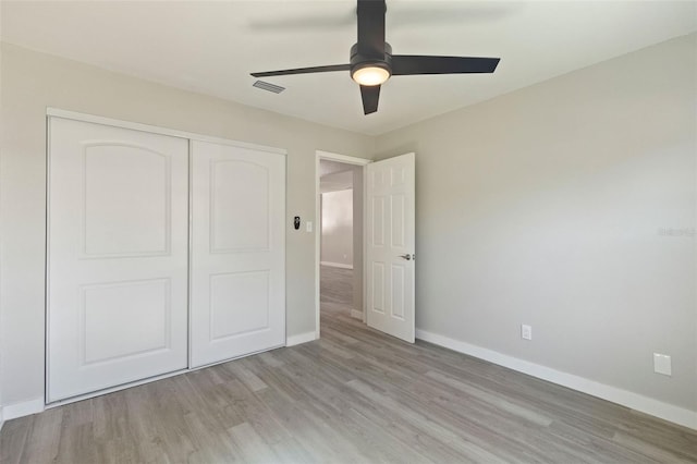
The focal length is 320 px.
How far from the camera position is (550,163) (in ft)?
8.86

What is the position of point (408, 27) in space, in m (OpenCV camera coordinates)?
(0.38, -1.28, 2.02)

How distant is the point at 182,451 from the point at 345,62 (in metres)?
2.79

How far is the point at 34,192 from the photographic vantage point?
7.33 feet

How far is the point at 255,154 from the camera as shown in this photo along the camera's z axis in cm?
328

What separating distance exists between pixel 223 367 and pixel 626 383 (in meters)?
3.24

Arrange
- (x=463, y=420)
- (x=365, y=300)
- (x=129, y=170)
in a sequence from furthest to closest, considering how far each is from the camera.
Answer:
(x=365, y=300)
(x=129, y=170)
(x=463, y=420)

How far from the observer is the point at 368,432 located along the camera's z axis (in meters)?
2.04

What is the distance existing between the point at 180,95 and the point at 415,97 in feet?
7.04

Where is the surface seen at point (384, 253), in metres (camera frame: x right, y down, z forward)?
(0.45, 0.26, 3.95)

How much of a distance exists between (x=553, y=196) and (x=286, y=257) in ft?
8.51

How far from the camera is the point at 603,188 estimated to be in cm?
242

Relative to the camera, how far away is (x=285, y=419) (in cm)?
217

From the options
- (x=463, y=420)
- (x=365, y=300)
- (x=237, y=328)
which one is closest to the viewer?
(x=463, y=420)

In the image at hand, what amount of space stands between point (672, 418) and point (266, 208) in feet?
11.7

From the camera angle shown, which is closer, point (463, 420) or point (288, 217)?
point (463, 420)

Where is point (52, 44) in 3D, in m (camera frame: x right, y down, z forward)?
(-2.01, -1.28, 2.18)

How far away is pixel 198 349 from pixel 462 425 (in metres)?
2.28

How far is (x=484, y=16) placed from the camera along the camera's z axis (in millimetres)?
1911

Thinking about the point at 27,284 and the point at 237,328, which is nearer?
the point at 27,284

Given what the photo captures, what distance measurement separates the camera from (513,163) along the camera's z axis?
295cm

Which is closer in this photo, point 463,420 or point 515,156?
point 463,420

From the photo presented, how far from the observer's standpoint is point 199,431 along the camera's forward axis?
2037mm
